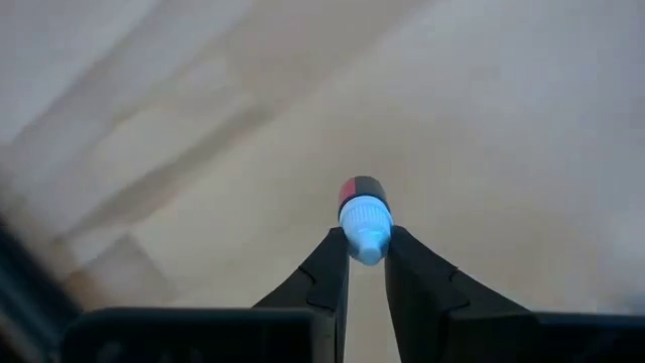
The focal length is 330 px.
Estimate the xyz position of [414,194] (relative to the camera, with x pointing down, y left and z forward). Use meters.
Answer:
(0.005, -0.046, 0.169)

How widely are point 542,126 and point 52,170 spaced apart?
10.14 inches

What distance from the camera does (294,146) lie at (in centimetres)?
16.8

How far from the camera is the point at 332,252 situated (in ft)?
0.273

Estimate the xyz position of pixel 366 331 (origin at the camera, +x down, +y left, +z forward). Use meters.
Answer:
(0.083, -0.023, 0.185)

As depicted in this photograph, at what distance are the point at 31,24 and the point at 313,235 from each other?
7.01 inches

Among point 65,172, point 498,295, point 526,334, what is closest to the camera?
point 526,334

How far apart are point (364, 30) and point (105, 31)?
0.423 ft

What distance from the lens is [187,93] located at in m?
0.165

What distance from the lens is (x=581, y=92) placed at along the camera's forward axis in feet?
0.510

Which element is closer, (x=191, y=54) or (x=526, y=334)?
(x=526, y=334)

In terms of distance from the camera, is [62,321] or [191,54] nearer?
[191,54]

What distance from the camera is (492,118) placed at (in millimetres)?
160

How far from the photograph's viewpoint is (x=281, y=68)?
16.1 cm

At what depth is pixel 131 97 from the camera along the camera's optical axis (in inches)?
6.58

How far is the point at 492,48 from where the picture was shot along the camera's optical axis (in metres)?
0.154

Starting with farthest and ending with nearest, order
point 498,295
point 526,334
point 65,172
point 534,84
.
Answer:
point 65,172 > point 534,84 > point 498,295 > point 526,334

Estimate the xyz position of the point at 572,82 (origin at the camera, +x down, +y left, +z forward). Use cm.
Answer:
(-4.9, -11.9, 15.5)

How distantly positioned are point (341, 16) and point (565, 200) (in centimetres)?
14.6

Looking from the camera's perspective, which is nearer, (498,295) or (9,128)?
(498,295)

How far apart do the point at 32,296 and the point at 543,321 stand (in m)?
0.241

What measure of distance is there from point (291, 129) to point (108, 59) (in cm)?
10.0

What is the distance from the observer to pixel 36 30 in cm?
16.3
